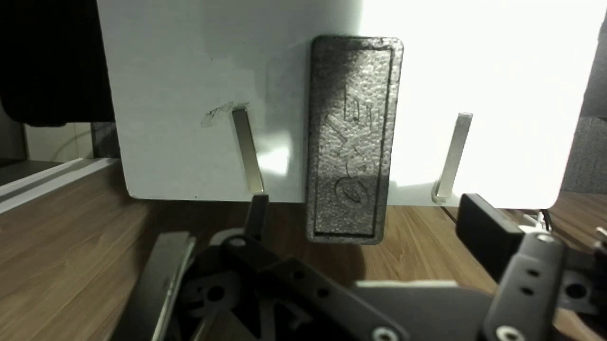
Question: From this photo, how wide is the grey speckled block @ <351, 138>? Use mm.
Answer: 46 millimeters

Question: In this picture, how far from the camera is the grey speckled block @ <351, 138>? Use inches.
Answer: 7.4 inches

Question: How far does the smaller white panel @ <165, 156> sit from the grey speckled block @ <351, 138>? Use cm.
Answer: 13.8 centimeters

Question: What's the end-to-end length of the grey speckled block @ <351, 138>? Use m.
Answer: 0.115 meters

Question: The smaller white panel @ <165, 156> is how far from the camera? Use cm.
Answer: 24.8 centimeters

